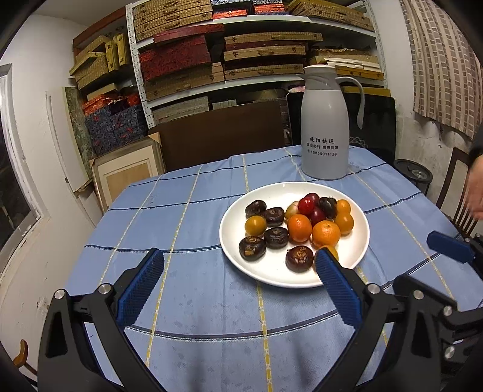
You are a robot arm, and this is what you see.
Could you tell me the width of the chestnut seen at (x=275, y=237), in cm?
4.0 centimeters, roughly.
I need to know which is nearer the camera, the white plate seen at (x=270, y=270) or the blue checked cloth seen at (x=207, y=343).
The blue checked cloth is nearer the lens.
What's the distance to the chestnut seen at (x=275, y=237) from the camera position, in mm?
The chestnut seen at (x=275, y=237) sits about 281 millimeters away.
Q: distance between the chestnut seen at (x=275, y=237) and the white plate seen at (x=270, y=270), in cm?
They're about 5.3 centimeters apart.
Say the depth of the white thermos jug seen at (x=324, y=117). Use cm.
Maybe 37.7 centimeters.
